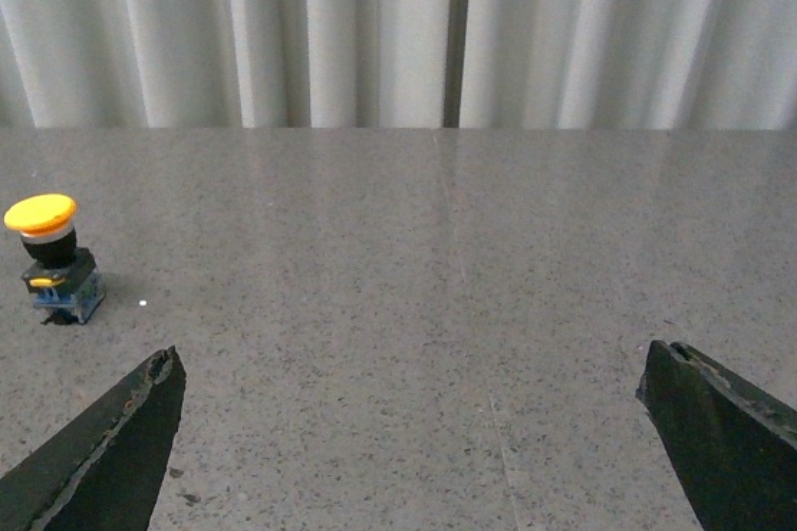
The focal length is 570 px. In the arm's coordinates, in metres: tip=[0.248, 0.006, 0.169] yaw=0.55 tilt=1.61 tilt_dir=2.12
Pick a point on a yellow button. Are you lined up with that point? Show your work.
Yellow button: pixel (50, 259)
Where the gripper would land, going straight down: below the picture
Error right in the picture ≈ -0.191 m
Error up in the picture ≈ 0.215 m
Picture right, in the arm's axes = (cos(yaw), sin(yaw)) = (cos(0.55), sin(0.55)) = (0.853, 0.523)
Picture up, in the arm's axes = (-sin(yaw), cos(yaw)) = (-0.523, 0.853)
Move = error right × picture right + error up × picture up = -0.191 × (0.853, 0.523) + 0.215 × (-0.523, 0.853) = (-0.275, 0.084) m
Goal = tip + move = (0.248, 0.006) + (-0.275, 0.084) = (-0.027, 0.090) m
Distance to move = √((-0.275)² + 0.084²) = 0.288 m
Lined up (within 0.02 m)? 0.288 ≥ 0.02, so no
